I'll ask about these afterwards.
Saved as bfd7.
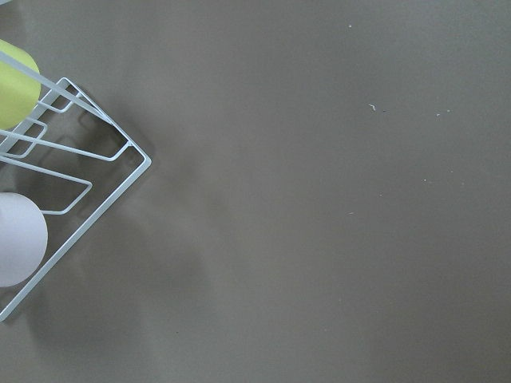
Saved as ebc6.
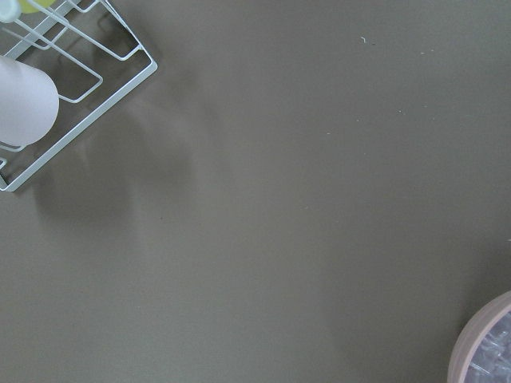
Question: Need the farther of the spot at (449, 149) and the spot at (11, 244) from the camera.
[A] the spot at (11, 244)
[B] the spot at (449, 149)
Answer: A

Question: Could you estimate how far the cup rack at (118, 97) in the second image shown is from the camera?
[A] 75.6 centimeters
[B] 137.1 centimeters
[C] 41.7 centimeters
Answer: C

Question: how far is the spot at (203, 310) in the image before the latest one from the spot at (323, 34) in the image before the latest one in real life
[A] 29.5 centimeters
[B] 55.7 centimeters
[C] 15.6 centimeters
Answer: A

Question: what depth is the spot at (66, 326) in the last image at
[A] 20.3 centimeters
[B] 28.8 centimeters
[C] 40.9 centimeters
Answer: C

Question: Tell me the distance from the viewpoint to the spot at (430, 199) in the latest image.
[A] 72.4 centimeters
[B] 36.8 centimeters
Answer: B

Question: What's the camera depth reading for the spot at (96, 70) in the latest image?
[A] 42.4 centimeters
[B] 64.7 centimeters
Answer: A

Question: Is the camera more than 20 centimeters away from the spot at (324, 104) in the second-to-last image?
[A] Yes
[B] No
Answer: A

